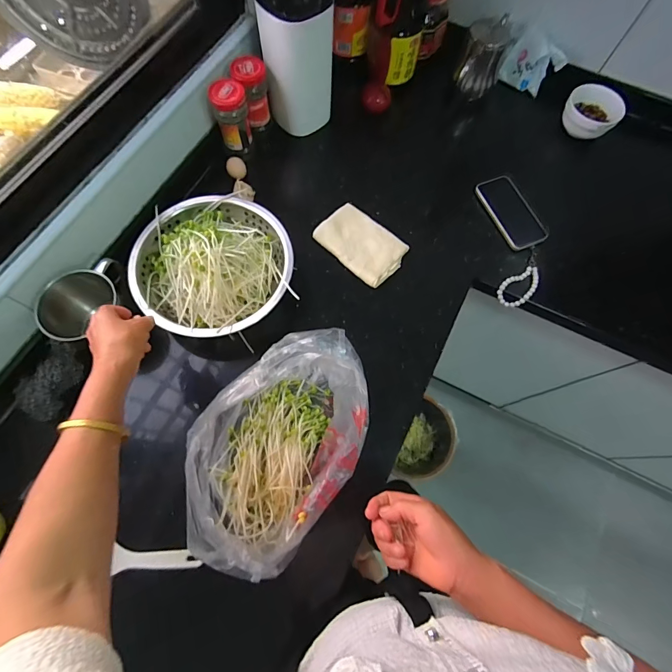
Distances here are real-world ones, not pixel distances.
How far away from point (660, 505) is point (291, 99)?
177.7 centimetres

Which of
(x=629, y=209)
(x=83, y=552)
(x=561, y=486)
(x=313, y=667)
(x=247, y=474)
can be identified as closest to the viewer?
(x=83, y=552)

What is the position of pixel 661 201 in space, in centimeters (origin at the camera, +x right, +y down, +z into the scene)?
(80.3, -33.2, 90.4)

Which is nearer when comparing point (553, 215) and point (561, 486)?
point (553, 215)

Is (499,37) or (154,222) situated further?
(499,37)

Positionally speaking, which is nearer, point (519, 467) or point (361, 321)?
point (361, 321)

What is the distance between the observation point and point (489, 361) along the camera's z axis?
60.92 inches

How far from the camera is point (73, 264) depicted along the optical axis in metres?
0.59

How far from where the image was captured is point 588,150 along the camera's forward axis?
1.03m

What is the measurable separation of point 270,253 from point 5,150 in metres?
0.42

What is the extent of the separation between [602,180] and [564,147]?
141 millimetres

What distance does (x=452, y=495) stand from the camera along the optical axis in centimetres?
143.5

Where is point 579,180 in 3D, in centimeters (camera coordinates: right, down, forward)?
(71.1, -45.3, 106.7)

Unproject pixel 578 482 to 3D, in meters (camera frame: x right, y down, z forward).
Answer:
(0.892, 0.538, 1.345)

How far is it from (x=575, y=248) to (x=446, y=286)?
76.4 cm

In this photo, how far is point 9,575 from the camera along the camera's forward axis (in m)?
0.24

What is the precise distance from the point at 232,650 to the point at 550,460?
1244 millimetres

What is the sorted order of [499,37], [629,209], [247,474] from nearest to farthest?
1. [247,474]
2. [499,37]
3. [629,209]

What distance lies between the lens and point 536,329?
1.33 meters

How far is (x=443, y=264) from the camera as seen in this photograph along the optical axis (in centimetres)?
71.1

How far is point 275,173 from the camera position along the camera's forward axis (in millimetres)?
839

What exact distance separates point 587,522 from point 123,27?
6.239 ft

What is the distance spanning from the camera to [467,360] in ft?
5.32
